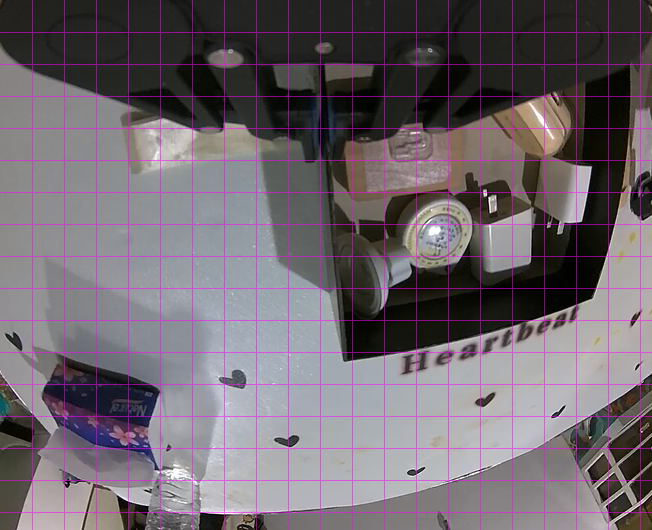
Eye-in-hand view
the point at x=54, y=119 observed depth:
156 mm
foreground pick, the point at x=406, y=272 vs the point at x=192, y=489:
the point at x=406, y=272
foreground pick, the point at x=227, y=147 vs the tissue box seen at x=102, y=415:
the point at x=227, y=147
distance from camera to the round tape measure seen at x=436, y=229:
209 mm
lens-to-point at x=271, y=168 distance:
196 mm
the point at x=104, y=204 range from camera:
192 mm
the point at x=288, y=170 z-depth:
199 mm
